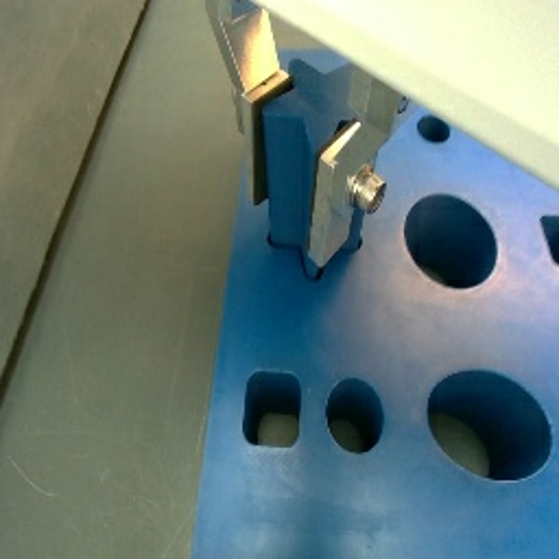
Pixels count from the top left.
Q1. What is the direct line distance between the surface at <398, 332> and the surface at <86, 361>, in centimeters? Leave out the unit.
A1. 18.5

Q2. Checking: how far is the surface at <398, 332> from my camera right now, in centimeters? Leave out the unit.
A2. 15.5

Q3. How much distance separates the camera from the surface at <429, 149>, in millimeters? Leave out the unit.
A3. 196

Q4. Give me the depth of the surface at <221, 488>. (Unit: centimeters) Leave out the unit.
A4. 13.1

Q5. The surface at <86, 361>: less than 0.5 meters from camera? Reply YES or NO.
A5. YES

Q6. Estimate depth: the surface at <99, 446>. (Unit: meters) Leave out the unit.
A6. 0.193

